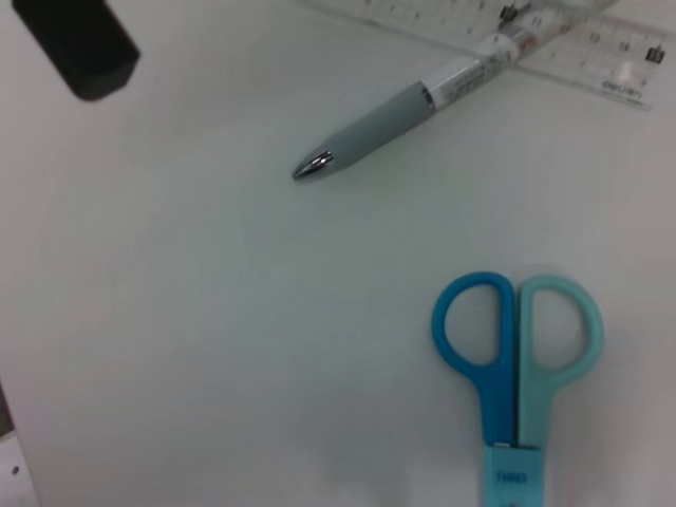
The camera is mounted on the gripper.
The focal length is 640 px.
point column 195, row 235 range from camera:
234 mm.
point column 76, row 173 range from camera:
246 mm.
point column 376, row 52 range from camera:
235 mm.
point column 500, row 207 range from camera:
218 mm.
